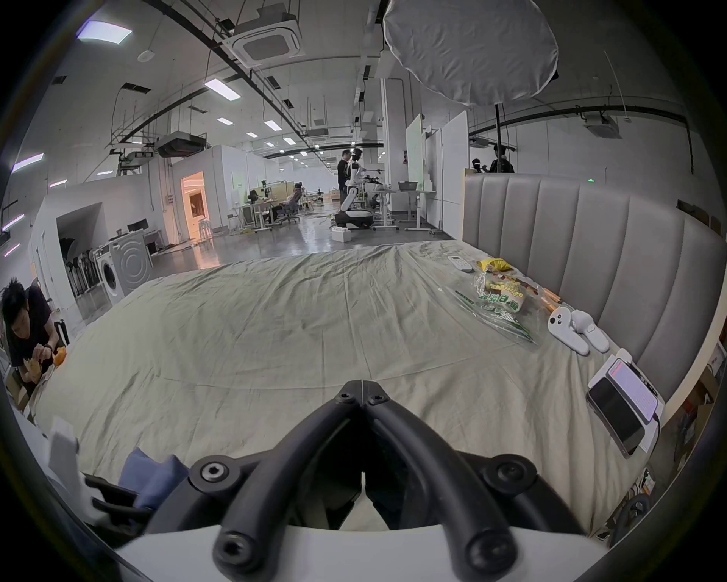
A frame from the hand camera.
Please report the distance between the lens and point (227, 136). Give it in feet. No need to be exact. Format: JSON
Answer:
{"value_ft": 17}
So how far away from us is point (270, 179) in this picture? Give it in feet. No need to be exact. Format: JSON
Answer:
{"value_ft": 21}
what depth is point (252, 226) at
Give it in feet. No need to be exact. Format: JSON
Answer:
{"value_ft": 18}
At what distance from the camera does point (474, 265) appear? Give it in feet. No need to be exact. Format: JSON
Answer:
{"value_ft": 2}
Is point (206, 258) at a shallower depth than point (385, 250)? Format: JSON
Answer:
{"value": false}
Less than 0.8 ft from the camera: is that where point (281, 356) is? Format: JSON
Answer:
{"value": false}
